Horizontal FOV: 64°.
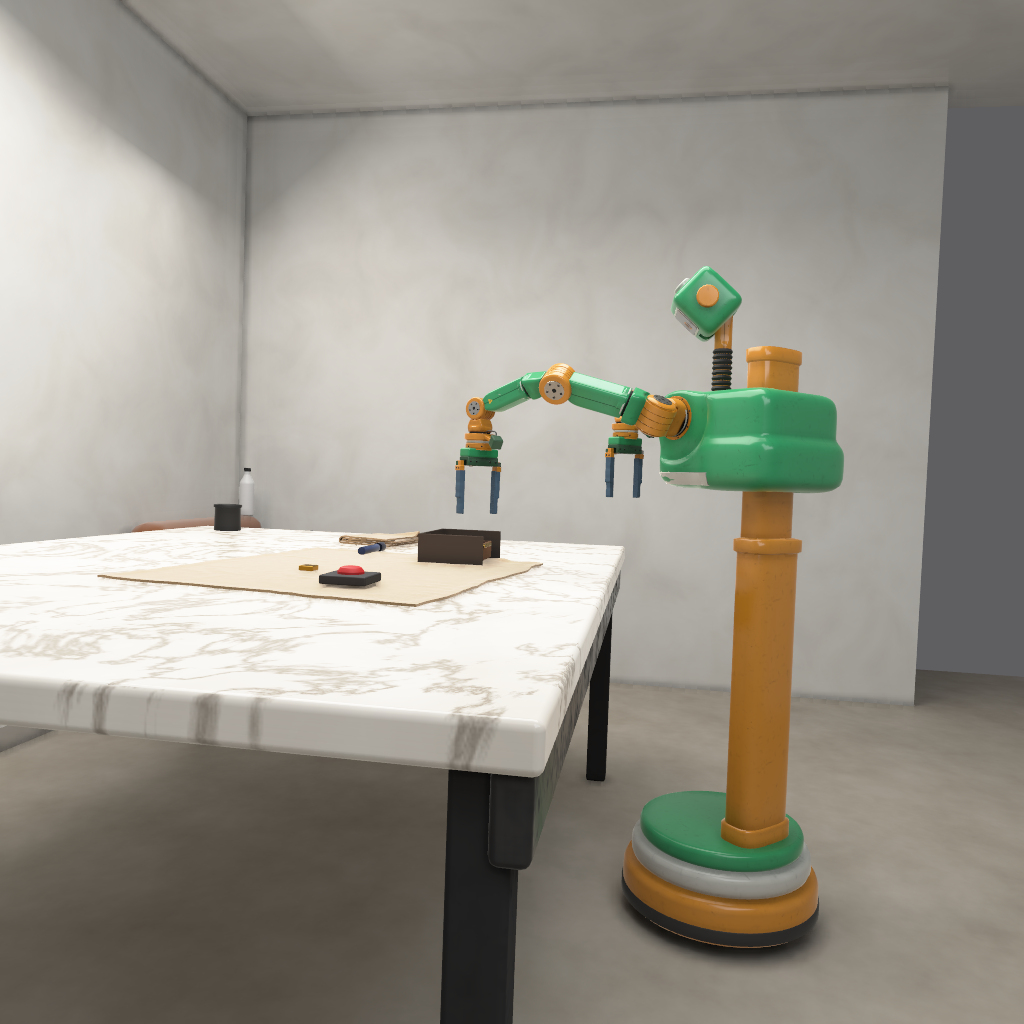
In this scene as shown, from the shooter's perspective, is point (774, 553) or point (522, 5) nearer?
point (774, 553)

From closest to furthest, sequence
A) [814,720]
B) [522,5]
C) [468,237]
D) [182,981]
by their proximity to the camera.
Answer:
[182,981]
[522,5]
[814,720]
[468,237]

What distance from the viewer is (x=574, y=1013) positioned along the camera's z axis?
1.436m

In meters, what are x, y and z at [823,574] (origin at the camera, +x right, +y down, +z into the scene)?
(1.400, 0.281, 3.645)

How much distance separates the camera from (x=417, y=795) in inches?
94.14

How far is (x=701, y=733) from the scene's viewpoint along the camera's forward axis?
10.140 feet

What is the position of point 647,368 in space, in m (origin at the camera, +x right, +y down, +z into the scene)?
(0.626, -0.663, 3.748)

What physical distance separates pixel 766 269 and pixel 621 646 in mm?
1840

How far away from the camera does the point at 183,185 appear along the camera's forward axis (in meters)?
3.534

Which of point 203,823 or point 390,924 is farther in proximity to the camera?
point 203,823

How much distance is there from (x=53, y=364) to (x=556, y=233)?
2199 millimetres

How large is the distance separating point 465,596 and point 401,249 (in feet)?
9.711

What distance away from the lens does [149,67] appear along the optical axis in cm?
326.9

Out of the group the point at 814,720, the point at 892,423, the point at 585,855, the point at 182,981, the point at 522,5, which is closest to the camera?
the point at 182,981

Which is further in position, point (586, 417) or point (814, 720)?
point (586, 417)

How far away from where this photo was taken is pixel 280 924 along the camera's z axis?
168.4cm

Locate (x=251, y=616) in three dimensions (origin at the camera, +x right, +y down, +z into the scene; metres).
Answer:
(-0.357, 0.143, 1.110)

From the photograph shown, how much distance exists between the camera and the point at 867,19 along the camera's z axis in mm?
3022

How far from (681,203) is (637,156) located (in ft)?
0.986

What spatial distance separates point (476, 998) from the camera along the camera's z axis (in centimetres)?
72.1

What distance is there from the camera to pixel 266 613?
1.138m

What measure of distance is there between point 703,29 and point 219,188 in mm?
2252

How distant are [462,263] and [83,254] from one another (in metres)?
1.638
